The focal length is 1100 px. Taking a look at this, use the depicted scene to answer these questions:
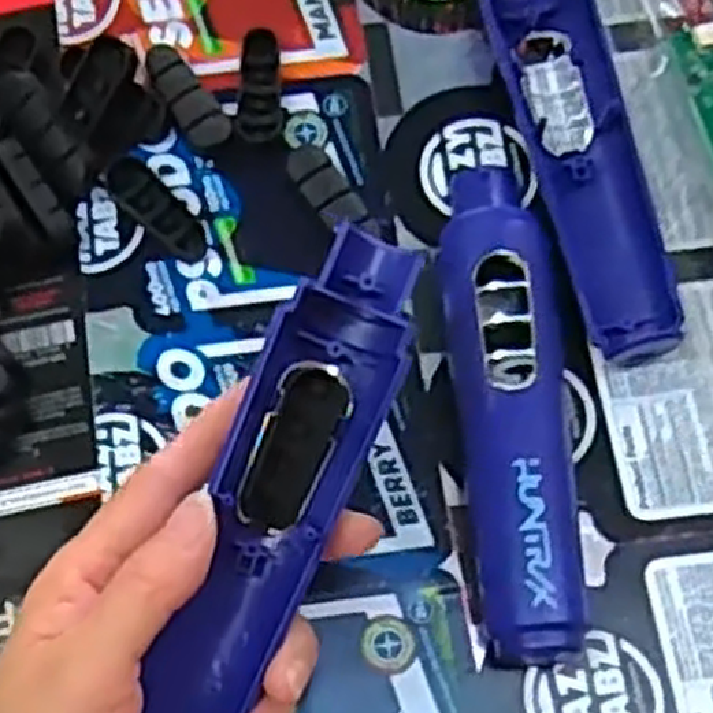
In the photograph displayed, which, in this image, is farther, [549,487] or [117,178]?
[117,178]

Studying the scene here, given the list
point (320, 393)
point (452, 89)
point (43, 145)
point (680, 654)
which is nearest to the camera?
point (320, 393)

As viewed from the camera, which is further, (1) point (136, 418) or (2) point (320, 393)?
(1) point (136, 418)

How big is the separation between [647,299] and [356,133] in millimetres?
123

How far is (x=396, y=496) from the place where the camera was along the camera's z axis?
0.375 metres

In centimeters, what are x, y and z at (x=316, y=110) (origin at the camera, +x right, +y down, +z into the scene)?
(-1.6, -9.3, 42.8)

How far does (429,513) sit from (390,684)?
0.059m

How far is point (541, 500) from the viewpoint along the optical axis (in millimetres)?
347

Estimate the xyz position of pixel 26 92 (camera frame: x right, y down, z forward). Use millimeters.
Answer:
(-122, -97, 404)

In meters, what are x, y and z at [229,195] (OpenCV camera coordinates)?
(-0.048, -0.060, 0.414)

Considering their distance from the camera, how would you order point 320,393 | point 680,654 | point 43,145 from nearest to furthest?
point 320,393 < point 680,654 < point 43,145

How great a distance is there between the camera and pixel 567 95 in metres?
0.436

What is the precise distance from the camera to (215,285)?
40.1 centimetres

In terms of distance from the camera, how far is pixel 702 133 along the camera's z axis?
1.396 ft

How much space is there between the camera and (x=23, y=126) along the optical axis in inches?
15.71

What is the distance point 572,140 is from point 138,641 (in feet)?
0.837

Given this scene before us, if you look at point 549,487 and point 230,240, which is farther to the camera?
point 230,240

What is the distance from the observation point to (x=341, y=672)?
13.89 inches

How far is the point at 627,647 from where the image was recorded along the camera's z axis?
359 mm

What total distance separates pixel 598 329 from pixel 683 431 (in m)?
0.045

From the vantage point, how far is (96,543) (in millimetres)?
303

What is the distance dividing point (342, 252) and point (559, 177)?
124mm

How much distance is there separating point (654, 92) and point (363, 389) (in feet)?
0.604
